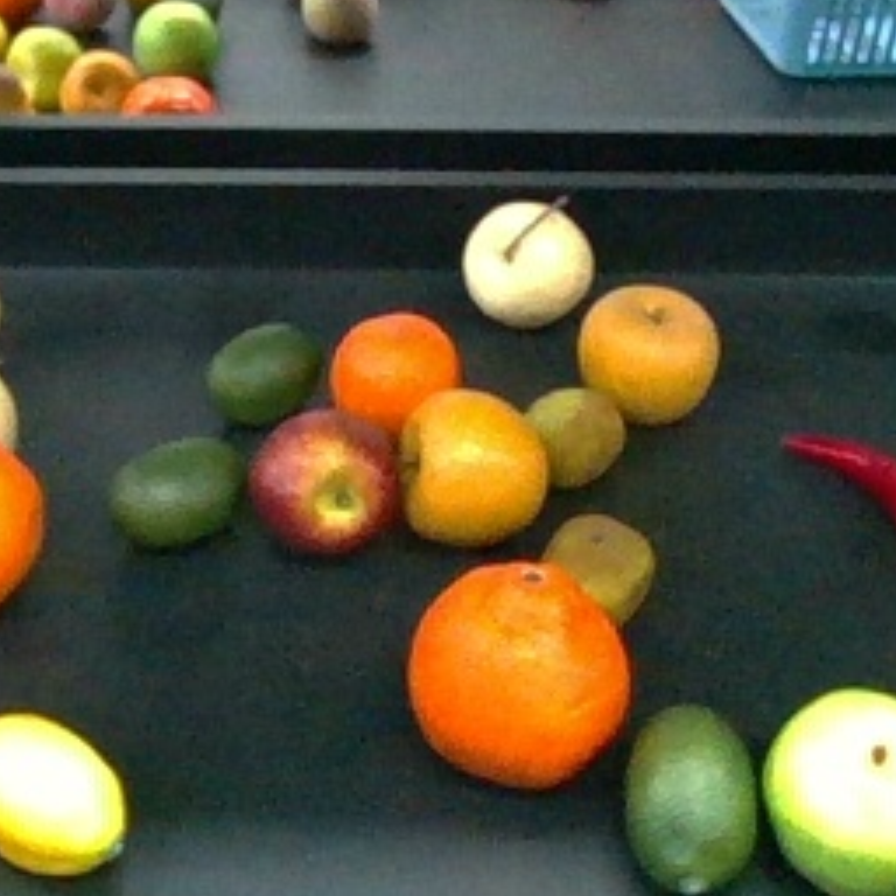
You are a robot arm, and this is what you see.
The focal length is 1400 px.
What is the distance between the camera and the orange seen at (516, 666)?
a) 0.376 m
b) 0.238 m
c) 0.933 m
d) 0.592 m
d
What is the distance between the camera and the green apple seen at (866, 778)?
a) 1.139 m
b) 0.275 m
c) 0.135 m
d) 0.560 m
d
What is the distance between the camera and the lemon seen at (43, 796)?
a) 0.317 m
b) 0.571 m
b
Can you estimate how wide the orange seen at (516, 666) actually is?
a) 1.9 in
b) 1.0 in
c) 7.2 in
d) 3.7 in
d
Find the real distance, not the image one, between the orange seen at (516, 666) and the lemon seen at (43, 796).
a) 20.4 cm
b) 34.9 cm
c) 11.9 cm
a
